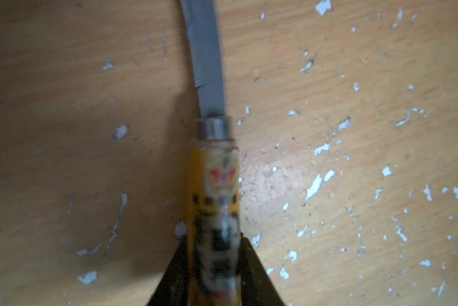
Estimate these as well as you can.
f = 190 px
[request] Determine whether the small sickle at (x=212, y=173) is within 11 cm of the end-effector fingertips. Write 1 for yes and 0 for no.
[reply] 1
